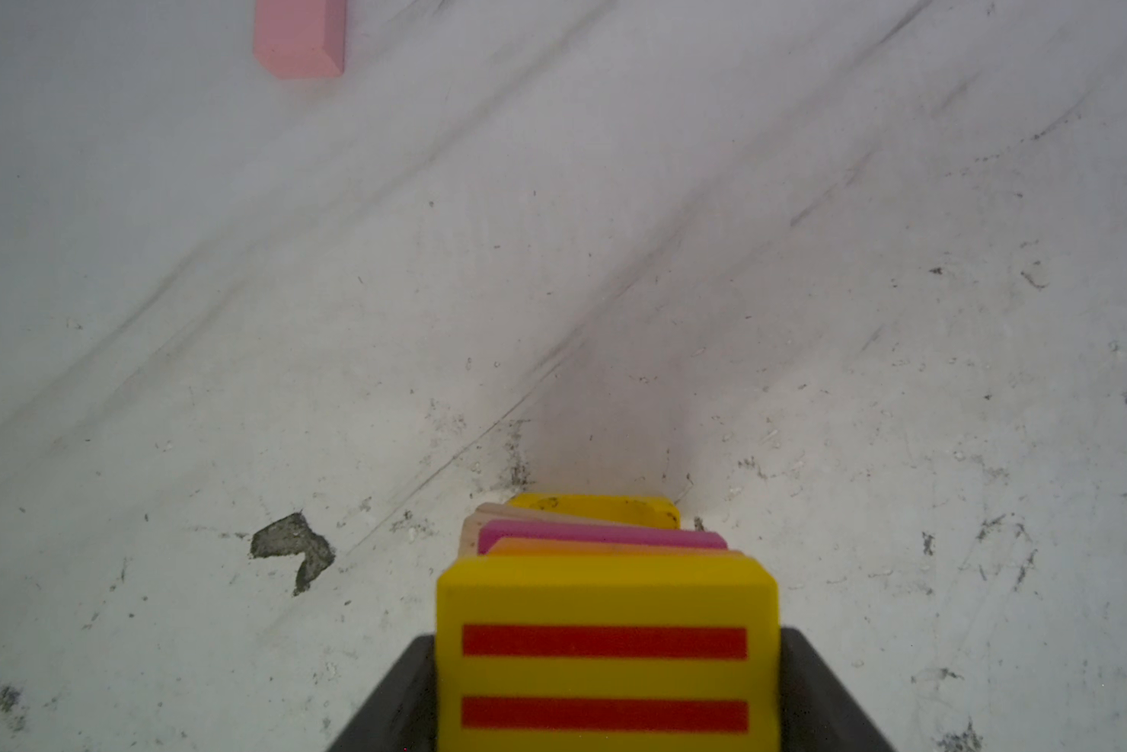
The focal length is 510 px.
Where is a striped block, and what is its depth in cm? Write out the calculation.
Location: (603, 657)
Endpoints: (436, 656), (777, 656)
Size in the image = 777 − 436 = 341 px
True size ≈ 5.6 cm
Distance = focal length × true size ÷ size in the image = 510 × 5.6 ÷ 341 = 8.4 cm
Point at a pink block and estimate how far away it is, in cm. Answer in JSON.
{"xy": [298, 44], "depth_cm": 20.2}
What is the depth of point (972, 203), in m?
0.204
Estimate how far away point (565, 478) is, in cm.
19.6
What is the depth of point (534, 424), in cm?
19.8
